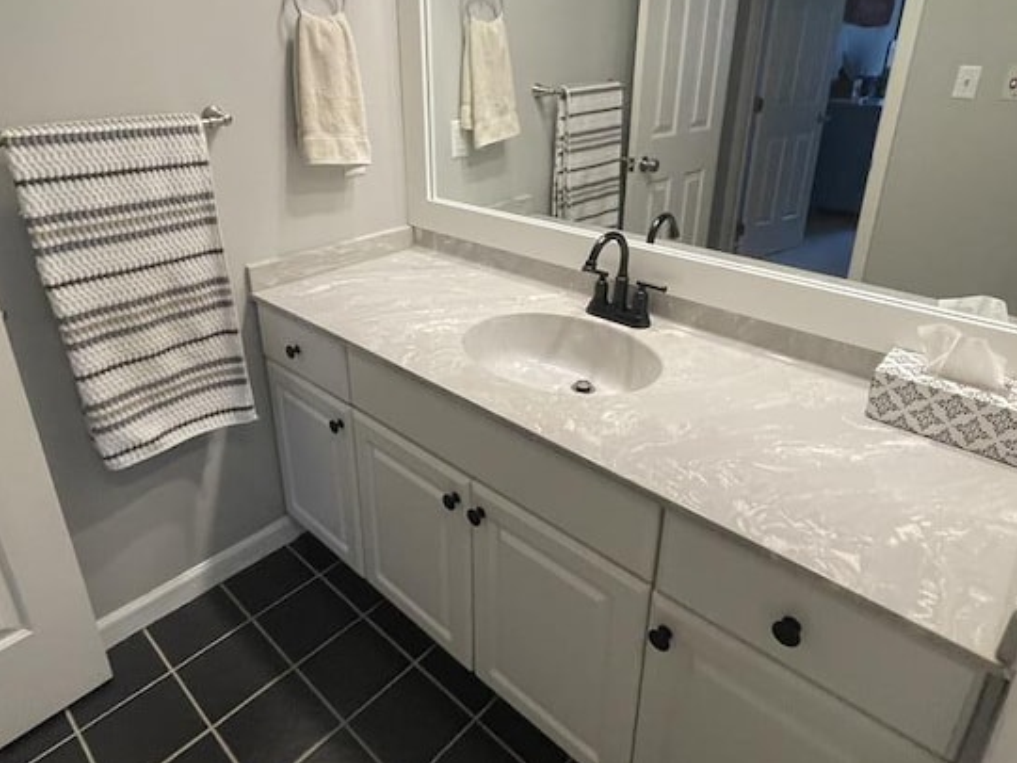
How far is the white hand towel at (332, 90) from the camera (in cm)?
155.0
